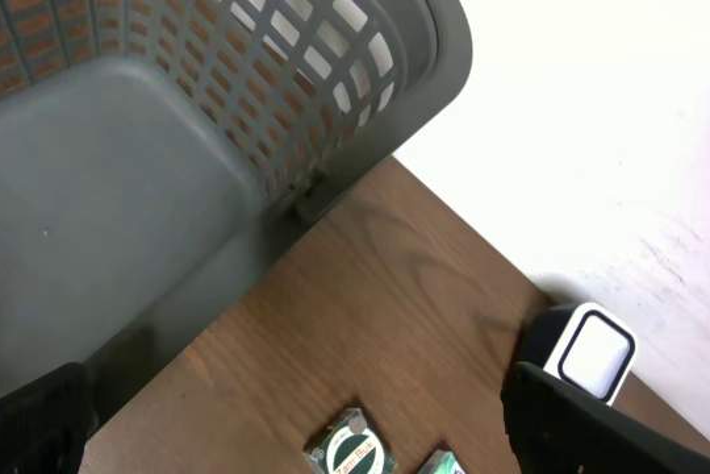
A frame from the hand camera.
Q1. The grey basket @ (122, 140) left of the gripper?
[A] No
[B] Yes
A1. B

Q2. Along the tool's pointing axis, how far past the tip is the grey basket @ (122, 140)?
[A] 32 centimetres
[B] 19 centimetres
A2. A

